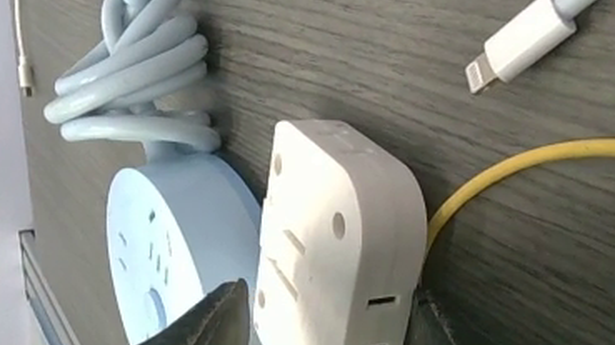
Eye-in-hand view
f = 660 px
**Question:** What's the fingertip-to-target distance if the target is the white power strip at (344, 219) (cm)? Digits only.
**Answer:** 2.2

